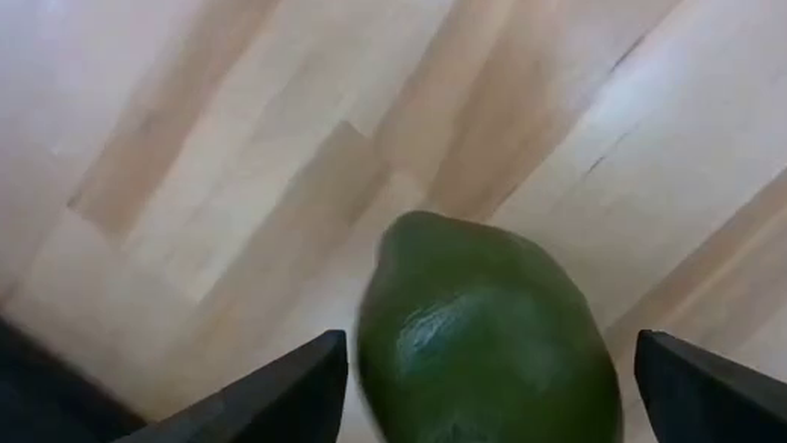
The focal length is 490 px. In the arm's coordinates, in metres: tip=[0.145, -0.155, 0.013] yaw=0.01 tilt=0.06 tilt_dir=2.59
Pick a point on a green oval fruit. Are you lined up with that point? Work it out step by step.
Green oval fruit: pixel (488, 372)
Where the gripper would land: (494, 349)
Offset right in the image ~ -0.002 m
Offset up in the image ~ 0.006 m (measured in the arm's xy plane; from this camera angle, the point appears below the landing spot)
Image right, in the arm's axes = (cos(yaw), sin(yaw)) = (cos(0.01), sin(0.01)) = (1.000, 0.010)
Image up, in the arm's axes = (-sin(yaw), cos(yaw)) = (-0.010, 1.000)
Move = offset right * image right + offset up * image up = -0.002 * (1.000, 0.010) + 0.006 * (-0.010, 1.000) = (-0.002, 0.006) m
New position = tip + move = (0.145, -0.155) + (-0.002, 0.006) = (0.143, -0.149) m
Length of the move = sqrt((-0.002)**2 + 0.006**2) = 0.006 m
Lined up (within 0.02 m)? 0.006 < 0.02, so yes
